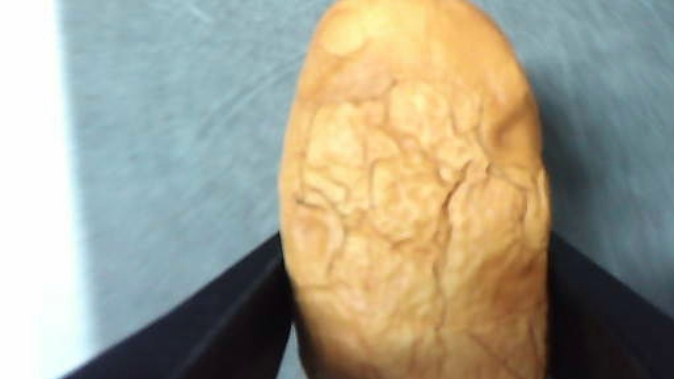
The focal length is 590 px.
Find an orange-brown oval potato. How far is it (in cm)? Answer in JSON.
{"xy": [416, 219], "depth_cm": 9.4}
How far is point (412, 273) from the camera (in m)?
0.09
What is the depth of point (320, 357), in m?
0.10
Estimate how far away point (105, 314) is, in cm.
16.6
